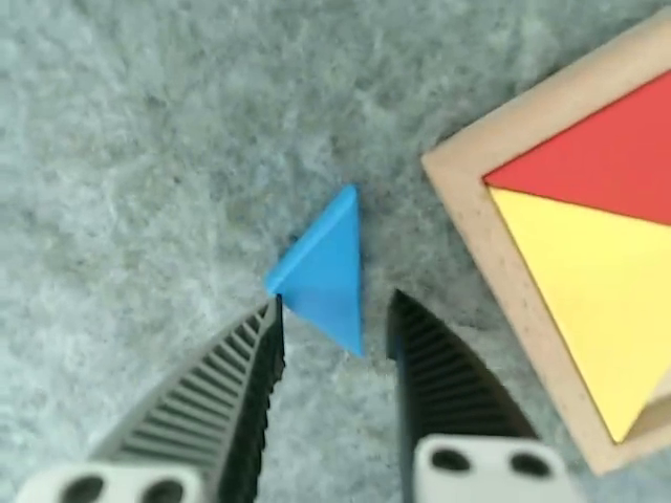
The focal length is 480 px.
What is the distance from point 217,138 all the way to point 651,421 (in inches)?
5.74

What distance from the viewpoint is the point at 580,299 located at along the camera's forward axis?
0.120 metres

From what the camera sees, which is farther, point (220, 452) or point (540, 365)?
point (540, 365)

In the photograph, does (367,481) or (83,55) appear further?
(367,481)

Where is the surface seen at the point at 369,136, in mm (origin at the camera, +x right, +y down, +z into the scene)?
(10, -26, 111)

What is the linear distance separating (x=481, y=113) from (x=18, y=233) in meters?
0.115

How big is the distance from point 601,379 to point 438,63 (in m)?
0.094

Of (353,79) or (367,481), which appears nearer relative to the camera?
(353,79)

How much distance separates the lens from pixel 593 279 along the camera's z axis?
0.385 ft

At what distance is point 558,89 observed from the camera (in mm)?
102

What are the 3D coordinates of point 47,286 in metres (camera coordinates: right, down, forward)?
(-0.072, 0.010, 0.124)

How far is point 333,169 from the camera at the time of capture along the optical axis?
4.50 inches

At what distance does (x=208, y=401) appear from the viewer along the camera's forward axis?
8.8cm

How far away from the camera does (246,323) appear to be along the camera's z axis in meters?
0.108

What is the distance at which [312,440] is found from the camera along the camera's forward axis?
0.480ft

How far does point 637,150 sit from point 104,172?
0.397ft

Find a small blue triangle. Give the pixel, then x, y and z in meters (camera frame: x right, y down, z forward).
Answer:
(322, 270), at (-0.001, 0.006, 0.114)

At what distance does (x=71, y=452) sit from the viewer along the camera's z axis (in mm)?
149

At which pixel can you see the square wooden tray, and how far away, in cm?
[471,199], 10.9 cm
